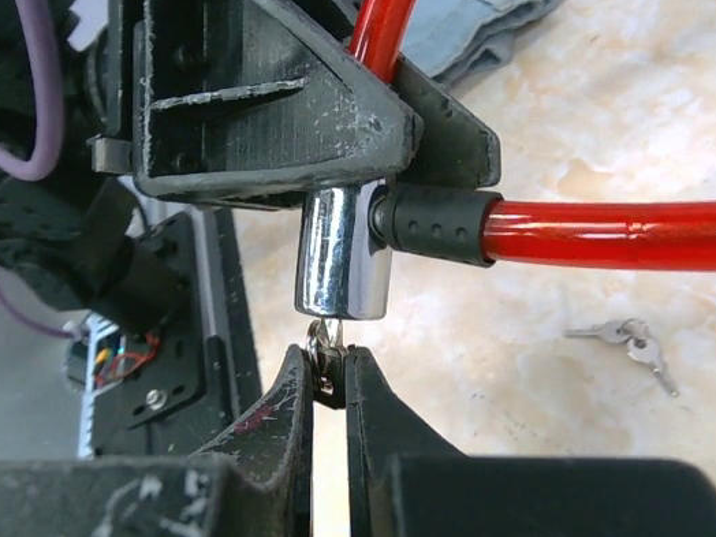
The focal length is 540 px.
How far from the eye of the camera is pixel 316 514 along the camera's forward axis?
60 millimetres

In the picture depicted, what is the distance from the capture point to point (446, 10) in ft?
1.41

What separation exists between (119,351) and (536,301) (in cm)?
31.8

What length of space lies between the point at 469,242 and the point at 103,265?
30.0cm

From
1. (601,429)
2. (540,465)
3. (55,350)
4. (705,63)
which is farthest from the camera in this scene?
(55,350)

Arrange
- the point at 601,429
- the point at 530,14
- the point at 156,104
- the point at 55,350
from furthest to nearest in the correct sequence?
the point at 55,350, the point at 530,14, the point at 601,429, the point at 156,104

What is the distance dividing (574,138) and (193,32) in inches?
10.87

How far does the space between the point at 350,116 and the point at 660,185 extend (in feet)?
0.85

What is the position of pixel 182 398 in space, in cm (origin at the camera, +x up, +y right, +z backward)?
(-9.0, -12.1, -36.6)

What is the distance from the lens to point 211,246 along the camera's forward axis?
18.27 inches

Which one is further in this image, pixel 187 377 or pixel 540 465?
pixel 187 377

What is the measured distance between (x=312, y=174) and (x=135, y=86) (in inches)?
2.58

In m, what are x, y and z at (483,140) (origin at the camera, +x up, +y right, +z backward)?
(0.030, 0.030, -0.128)

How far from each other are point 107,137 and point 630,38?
370 millimetres

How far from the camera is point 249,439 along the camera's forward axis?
0.272 feet

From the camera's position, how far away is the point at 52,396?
441 mm

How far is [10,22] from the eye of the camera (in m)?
0.20

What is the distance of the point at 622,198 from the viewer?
0.31 m

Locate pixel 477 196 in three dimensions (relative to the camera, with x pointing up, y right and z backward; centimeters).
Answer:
(1.5, 2.6, -11.5)

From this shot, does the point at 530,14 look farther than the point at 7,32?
Yes

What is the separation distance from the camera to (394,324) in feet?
1.10

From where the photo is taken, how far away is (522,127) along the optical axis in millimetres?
379
